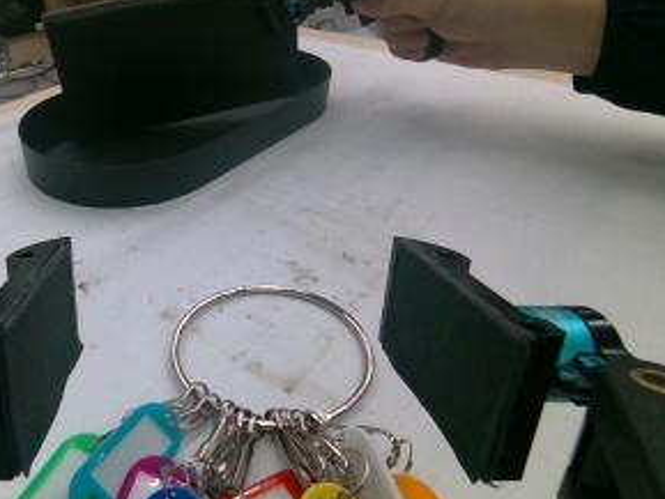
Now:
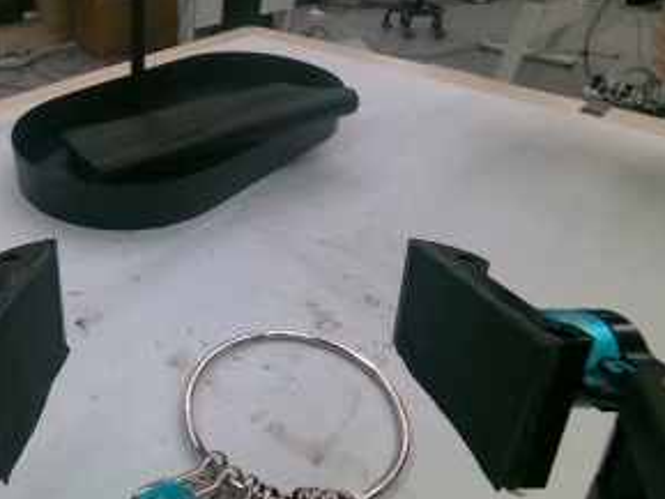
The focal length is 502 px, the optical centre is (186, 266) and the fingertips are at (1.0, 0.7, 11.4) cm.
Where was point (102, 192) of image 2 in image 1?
[102, 175]
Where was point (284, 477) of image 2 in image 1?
[258, 402]
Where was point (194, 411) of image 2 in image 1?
[181, 354]
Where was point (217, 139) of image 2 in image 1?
[206, 121]
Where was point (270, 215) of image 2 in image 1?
[257, 188]
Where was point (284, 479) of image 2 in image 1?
[258, 404]
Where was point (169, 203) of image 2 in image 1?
[164, 182]
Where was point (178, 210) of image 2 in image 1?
[172, 188]
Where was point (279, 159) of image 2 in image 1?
[268, 140]
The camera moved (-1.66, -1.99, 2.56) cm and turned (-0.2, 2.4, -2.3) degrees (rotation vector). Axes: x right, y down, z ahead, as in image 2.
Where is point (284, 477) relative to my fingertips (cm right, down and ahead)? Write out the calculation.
Same point in image 1: (258, 402)
Lens distortion: small
Corrected for the turn = (258, 402) rotated by (0.2, -2.4, 2.3) degrees = (231, 402)
Parallax in y = 402 - 477 = -75 px
Pixels from centre = 402 - 266 = 136 px
Depth = (focal length * move down - pixels from centre * move ahead) / parallax = (502 * (-1.99) - 136 * 2.56) / (-75) = (-998.98 - 348.16) / (-75) = -1347.14 / (-75) = 18.0 cm
Right of the camera = (x - centre x) * depth / focal length = (284 - 186) * 18.0 / 502 = 3.5 cm
Down from the camera = (y - centre y) * depth / focal length = (477 - 266) * 18.0 / 502 = 7.6 cm
From the fingertips = (right, down, depth) - fingertips = (3.5, 7.6, 18.0) - (1.0, 0.7, 11.4) = (2.5, 6.9, 6.6) cm
Between the fingers? no
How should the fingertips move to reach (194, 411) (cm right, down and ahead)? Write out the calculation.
Same point in image 1: (181, 354)
Lens distortion: small
Corrected for the turn = (181, 354) rotated by (0.2, -2.4, 2.3) degrees = (156, 352)
Parallax in y = 352 - 411 = -59 px
Pixels from centre = 352 - 266 = 86 px
Depth = (focal length * move down - pixels from centre * move ahead) / parallax = (502 * (-1.99) - 86 * 2.56) / (-59) = (-998.98 - 220.16) / (-59) = -1219.14 / (-59) = 20.7 cm
Right of the camera = (x - centre x) * depth / focal length = (194 - 186) * 20.7 / 502 = 0.3 cm
Down from the camera = (y - centre y) * depth / focal length = (411 - 266) * 20.7 / 502 = 6.0 cm
From the fingertips = (right, down, depth) - fingertips = (0.3, 6.0, 20.7) - (1.0, 0.7, 11.4) = (-0.7, 5.3, 9.3) cm
Between the fingers? no
